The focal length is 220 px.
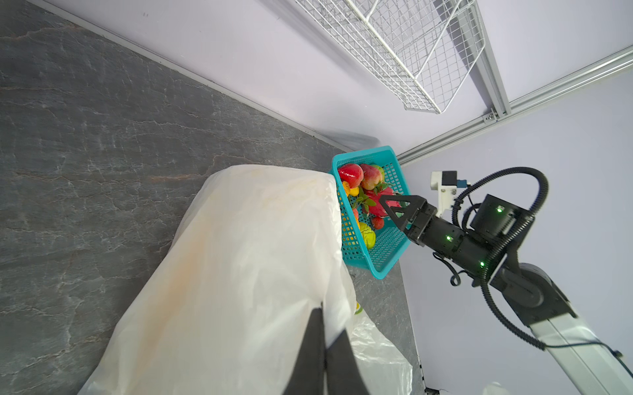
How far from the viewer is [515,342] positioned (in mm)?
590

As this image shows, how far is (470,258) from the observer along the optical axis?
1.202ft

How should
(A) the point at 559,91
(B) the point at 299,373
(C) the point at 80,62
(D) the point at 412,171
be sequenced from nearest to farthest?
(B) the point at 299,373
(C) the point at 80,62
(A) the point at 559,91
(D) the point at 412,171

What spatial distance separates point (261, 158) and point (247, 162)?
35mm

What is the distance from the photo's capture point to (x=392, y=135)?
736mm

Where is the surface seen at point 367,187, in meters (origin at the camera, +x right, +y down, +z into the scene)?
(0.127, -0.017, 0.592)

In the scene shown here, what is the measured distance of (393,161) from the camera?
2.342 ft

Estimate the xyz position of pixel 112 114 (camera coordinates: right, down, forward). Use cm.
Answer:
(-28.7, -10.4, 30.7)

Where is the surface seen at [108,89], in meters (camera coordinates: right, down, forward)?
(-0.297, -0.138, 0.312)

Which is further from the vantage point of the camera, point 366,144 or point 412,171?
point 412,171

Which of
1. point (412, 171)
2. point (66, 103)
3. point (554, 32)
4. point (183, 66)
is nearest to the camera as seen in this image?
point (66, 103)

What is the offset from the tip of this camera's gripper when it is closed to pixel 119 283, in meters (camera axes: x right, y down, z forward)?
(-0.237, 0.048, 0.170)

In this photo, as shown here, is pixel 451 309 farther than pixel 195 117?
Yes

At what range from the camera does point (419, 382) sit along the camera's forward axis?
25.65 inches

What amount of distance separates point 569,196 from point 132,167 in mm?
929

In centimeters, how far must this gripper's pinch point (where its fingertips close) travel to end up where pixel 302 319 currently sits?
9.4

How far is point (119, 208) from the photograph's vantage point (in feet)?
0.929

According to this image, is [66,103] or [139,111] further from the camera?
[139,111]

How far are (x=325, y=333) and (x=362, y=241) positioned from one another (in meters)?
0.383

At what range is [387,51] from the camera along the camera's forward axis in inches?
9.56

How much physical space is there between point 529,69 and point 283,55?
583 mm

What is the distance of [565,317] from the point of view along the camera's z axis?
29.4 cm

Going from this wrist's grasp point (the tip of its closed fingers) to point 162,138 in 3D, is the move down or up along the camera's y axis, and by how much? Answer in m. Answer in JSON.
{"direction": "up", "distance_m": 0.131}

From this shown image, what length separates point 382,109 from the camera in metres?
0.609

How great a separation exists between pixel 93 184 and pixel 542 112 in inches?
38.78

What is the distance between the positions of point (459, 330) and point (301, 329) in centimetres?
72.2

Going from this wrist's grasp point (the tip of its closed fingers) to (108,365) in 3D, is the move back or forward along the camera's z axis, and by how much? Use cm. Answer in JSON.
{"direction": "forward", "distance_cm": 13.5}
